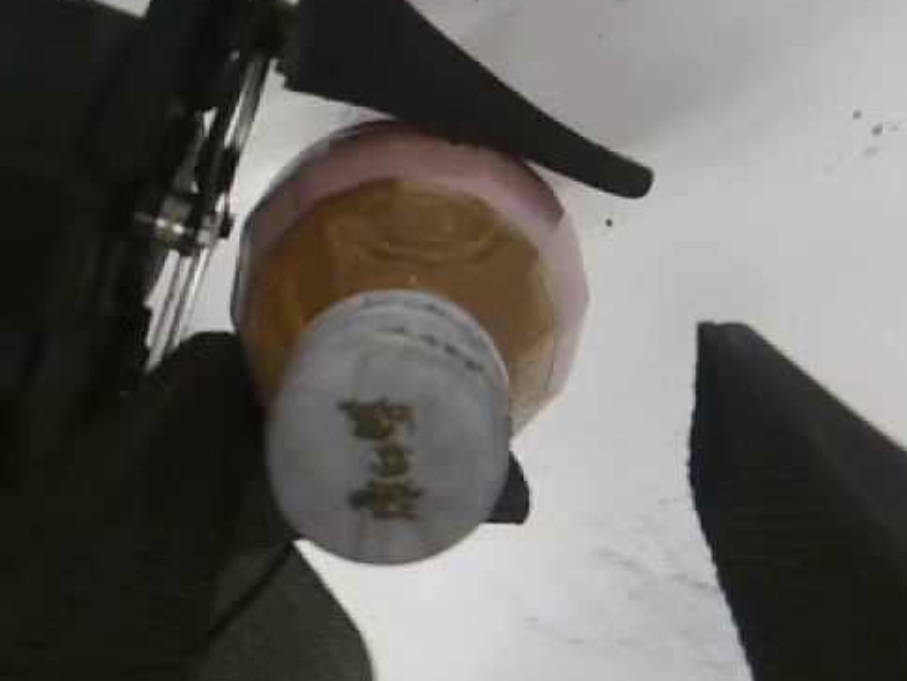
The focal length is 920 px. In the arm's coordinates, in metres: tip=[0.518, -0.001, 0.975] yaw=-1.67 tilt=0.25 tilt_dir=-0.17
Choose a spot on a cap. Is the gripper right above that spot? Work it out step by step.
Cap: at (388, 434)
Spot straight below the gripper: (474, 399)
Offset right in the picture ≈ -0.010 m
Offset up in the picture ≈ 0.007 m, ignoring height (the point only appears below the landing spot because of the viewpoint)
Picture right, in the arm's axes = (cos(yaw), sin(yaw)) = (cos(-1.67), sin(-1.67)) = (-0.099, -0.995)
Picture up, in the arm's axes = (-sin(yaw), cos(yaw)) = (0.995, -0.099)
Move = offset right × picture right + offset up × picture up = -0.010 × (-0.099, -0.995) + 0.007 × (0.995, -0.099) = (0.008, 0.009) m
Goal = tip + move = (0.518, -0.001) + (0.008, 0.009) = (0.526, 0.008) m
Length of the move = √(0.008² + 0.009²) = 0.012 m
Lined up (within 0.02 m)? 0.012 < 0.02, so yes
